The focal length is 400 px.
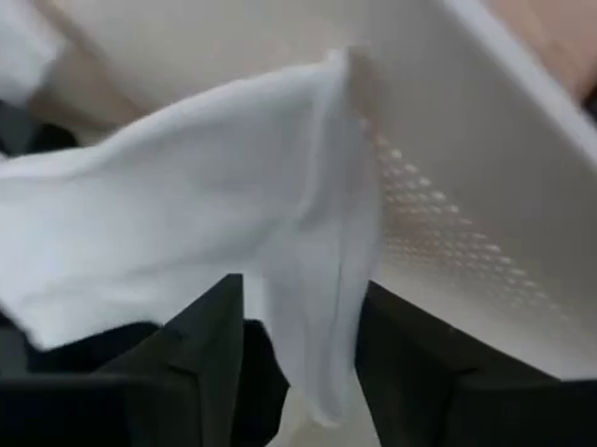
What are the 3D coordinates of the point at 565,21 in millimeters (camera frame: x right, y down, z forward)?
(206, -157, 334)

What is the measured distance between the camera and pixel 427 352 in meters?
0.069

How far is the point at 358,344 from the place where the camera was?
0.099 meters

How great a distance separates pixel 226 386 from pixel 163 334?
0.056ft

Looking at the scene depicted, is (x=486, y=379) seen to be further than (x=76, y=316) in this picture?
No

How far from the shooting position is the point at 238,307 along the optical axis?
85mm

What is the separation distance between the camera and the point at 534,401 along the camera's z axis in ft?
0.157

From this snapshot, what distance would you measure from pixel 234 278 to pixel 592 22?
1.270 feet

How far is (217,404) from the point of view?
0.221 feet

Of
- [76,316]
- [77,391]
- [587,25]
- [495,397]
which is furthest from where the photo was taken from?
[587,25]

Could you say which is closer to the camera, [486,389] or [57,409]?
[57,409]

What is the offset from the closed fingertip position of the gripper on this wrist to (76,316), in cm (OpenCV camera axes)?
(-8.0, 1.5, 2.9)

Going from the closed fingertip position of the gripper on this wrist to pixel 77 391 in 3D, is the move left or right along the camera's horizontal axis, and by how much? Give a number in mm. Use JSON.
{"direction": "left", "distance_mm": 19}

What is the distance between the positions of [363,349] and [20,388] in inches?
3.01

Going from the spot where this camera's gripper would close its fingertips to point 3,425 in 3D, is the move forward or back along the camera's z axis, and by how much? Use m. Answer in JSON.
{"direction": "back", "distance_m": 0.077}

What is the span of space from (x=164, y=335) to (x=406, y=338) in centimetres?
4.3

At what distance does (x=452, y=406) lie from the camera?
63 millimetres

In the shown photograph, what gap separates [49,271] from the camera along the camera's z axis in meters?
0.136

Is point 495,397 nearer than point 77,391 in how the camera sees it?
No

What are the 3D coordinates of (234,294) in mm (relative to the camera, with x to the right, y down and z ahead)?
(-14, 15, 87)

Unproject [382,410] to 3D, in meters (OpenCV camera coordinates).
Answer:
(0.017, 0.039, 0.086)

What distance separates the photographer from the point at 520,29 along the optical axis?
32.2cm

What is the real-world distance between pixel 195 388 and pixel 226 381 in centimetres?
2.2

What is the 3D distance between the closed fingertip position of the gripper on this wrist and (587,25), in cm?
36.7

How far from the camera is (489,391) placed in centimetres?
5.5

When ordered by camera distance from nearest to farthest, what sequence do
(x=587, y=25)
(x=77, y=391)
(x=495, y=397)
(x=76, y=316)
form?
1. (x=77, y=391)
2. (x=495, y=397)
3. (x=76, y=316)
4. (x=587, y=25)
